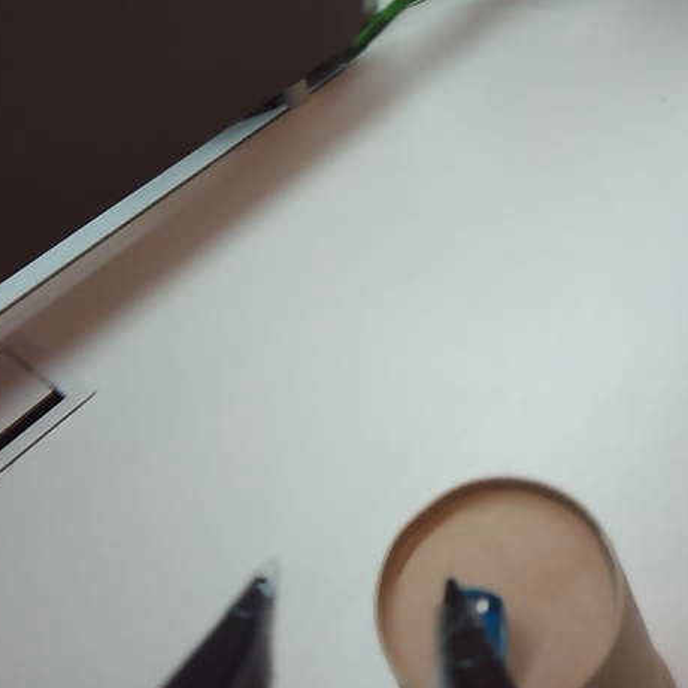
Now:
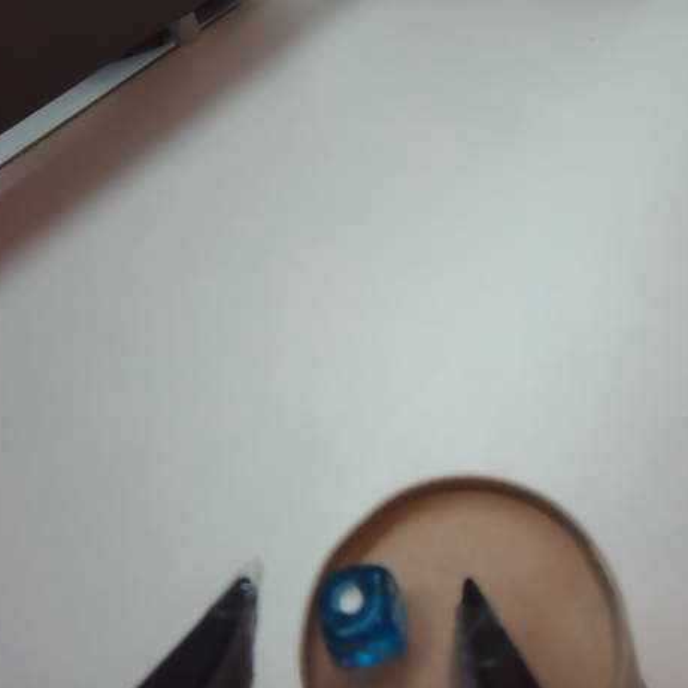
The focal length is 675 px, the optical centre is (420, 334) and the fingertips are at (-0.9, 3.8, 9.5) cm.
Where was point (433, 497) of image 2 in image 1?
[476, 495]
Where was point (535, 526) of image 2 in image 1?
[558, 517]
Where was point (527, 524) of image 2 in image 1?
[552, 516]
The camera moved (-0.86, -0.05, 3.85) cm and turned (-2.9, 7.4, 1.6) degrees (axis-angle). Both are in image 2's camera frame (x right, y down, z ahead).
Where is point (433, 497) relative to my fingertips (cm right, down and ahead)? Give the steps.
Same point in image 1: (476, 495)
Lens distortion: small
Corrected for the turn = (476, 495) rotated by (2.9, -7.4, -1.6) degrees = (392, 458)
Parallax in x = 392 − 433 = -41 px
Pixels from centre = 392 − 420 = -28 px
Depth = (focal length × move right − pixels from centre × move ahead) ÷ parallax = (675 × (-0.86) − (-28) × 3.85) ÷ (-41) = (-580.5 − (-107.8)) ÷ (-41) = -472.7 ÷ (-41) = 11.5 cm
Right of the camera = (x − centre x) × depth ÷ focal length = (433 − 420) × 11.5 ÷ 675 = 0.2 cm
Down from the camera = (y − centre y) × depth ÷ focal length = (497 − 334) × 11.5 ÷ 675 = 2.8 cm
Offset = (right, down, depth) − fingertips = (0.2, 2.8, 11.5) − (-0.9, 3.8, 9.5) = (1.1, -1.0, 2.0) cm
Is that point where the fingertips would close? no
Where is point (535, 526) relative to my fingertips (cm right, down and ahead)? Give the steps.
Same point in image 1: (558, 517)
Lens distortion: small
Corrected for the turn = (558, 517) rotated by (2.9, -7.4, -1.6) degrees = (472, 475)
Parallax in x = 472 − 535 = -63 px
Pixels from centre = 472 − 420 = 52 px
Depth = (focal length × move right − pixels from centre × move ahead) ÷ parallax = (675 × (-0.86) − 52 × 3.85) ÷ (-63) = (-580.5 − 200.2) ÷ (-63) = -780.7 ÷ (-63) = 12.4 cm
Right of the camera = (x − centre x) × depth ÷ focal length = (535 − 420) × 12.4 ÷ 675 = 2.1 cm
Down from the camera = (y − centre y) × depth ÷ focal length = (526 − 334) × 12.4 ÷ 675 = 3.5 cm
Offset = (right, down, depth) − fingertips = (2.1, 3.5, 12.4) − (-0.9, 3.8, 9.5) = (3.0, -0.3, 2.9) cm
Is that point where the fingertips would close? no
